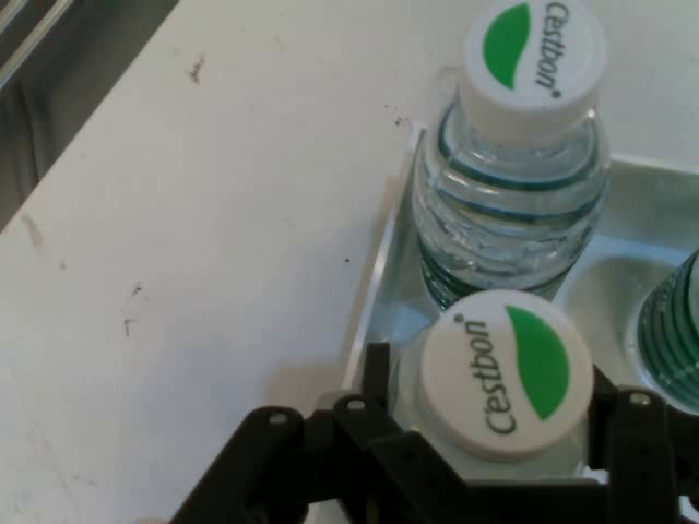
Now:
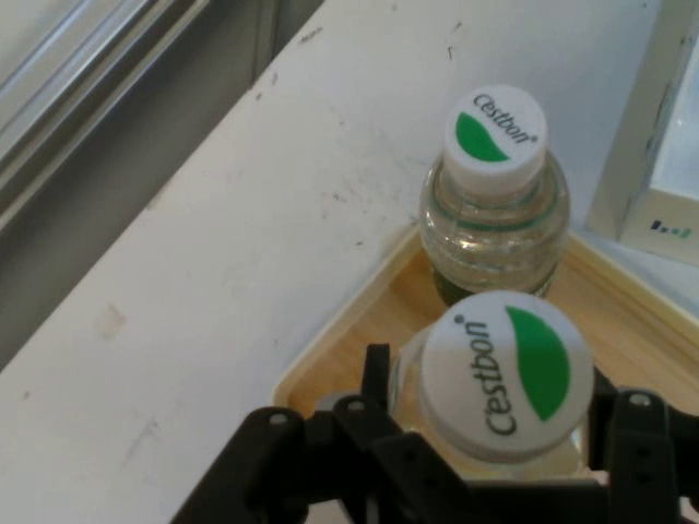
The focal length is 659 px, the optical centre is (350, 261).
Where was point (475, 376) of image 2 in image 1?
moved
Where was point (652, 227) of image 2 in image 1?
out of view
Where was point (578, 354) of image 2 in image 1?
moved
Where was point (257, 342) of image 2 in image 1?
out of view
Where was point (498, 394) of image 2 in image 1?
moved
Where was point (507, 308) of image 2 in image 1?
moved
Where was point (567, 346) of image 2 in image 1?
moved
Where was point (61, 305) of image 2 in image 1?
out of view
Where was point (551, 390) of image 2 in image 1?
moved
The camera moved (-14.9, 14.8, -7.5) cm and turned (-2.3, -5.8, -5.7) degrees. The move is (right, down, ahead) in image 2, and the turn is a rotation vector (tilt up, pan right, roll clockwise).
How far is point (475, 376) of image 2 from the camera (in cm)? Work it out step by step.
Same point in image 1: it moved, so can't triangulate
Depth by eye: about 14.3 cm
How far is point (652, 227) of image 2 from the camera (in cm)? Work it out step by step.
Same point in image 1: out of view, so can't triangulate
Depth by eye: about 33.6 cm
